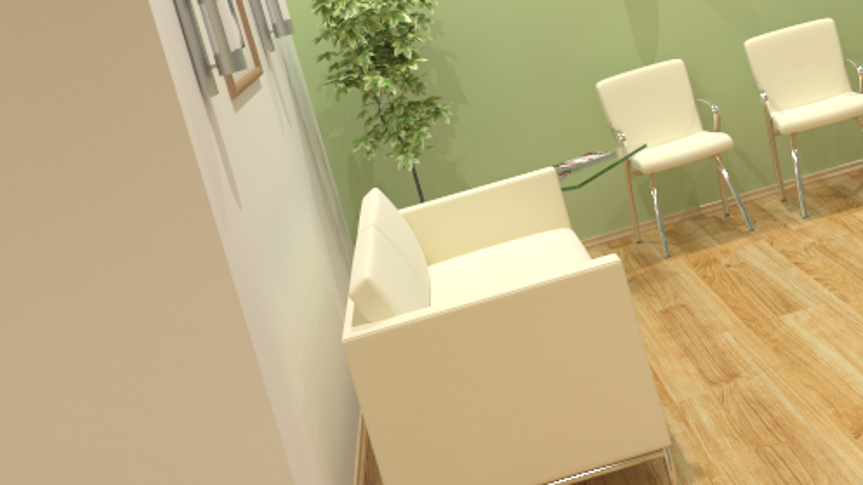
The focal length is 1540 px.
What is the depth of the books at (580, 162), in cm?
734.4
